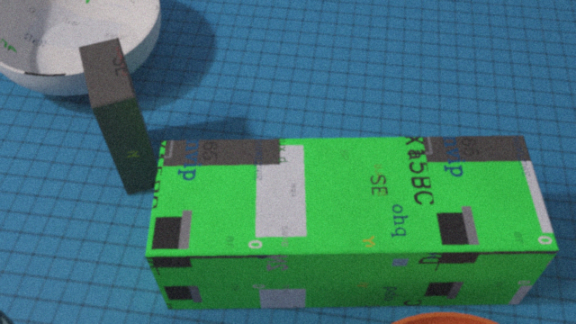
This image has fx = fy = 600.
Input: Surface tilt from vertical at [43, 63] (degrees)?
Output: 90 deg.
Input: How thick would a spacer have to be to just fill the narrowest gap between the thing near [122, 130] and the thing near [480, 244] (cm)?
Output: 1.6 cm.
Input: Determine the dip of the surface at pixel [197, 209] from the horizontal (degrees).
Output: 0 deg.
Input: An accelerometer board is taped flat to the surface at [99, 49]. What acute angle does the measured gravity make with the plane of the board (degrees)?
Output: 90 deg.
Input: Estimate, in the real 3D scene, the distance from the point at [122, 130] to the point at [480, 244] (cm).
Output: 17.0 cm.
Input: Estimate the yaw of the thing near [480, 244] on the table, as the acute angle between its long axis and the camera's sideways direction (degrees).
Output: 1 deg.
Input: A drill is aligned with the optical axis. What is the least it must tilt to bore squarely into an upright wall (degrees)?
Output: 54 deg.
